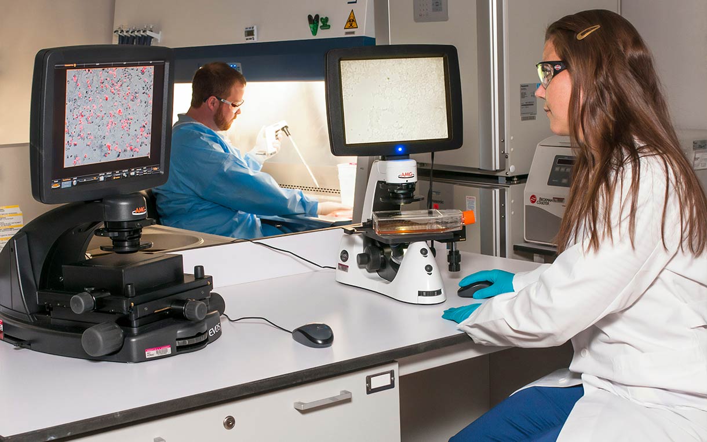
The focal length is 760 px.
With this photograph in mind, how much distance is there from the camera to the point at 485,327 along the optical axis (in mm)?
1587

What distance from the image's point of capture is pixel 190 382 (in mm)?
1381

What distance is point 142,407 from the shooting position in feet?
4.17

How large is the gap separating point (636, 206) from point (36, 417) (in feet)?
3.66

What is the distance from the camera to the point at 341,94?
1.99 metres

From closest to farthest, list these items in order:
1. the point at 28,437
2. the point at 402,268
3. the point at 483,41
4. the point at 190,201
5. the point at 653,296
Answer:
the point at 28,437 → the point at 653,296 → the point at 402,268 → the point at 483,41 → the point at 190,201

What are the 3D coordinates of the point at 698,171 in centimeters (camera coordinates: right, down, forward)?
(114, -16, 250)

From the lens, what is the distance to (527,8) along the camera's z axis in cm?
257

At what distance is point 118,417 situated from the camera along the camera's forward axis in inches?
49.1

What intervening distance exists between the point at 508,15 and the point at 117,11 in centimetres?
266

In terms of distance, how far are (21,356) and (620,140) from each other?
1283mm

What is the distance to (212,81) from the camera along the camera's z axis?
333 cm

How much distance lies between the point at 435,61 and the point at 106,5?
353 cm

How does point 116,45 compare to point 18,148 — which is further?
point 18,148

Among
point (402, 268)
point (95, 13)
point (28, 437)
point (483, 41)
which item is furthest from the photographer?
point (95, 13)

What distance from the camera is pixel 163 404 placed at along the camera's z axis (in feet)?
4.23

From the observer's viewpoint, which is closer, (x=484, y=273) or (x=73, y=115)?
(x=73, y=115)

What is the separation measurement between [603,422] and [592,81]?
26.1 inches

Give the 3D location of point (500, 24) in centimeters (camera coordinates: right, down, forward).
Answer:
(49, -66, 253)

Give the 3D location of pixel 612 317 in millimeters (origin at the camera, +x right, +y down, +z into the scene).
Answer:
(513, 191, 1498)

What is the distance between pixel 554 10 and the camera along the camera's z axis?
2.67m

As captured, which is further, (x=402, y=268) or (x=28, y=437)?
(x=402, y=268)

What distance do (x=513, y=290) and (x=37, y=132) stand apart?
1116 mm
